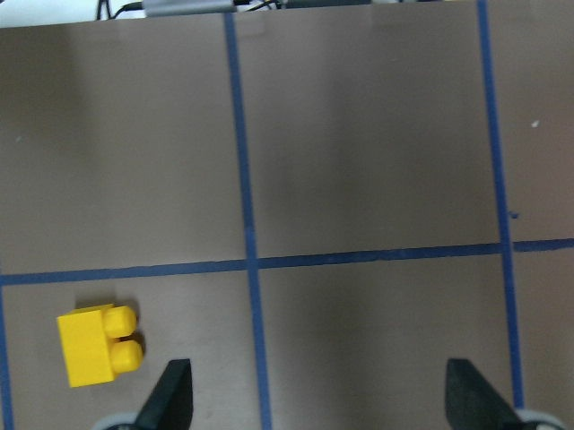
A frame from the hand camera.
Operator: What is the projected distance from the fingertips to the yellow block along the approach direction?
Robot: I'd say 0.18 m.
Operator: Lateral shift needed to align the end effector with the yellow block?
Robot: From here, 0.18 m to the left.
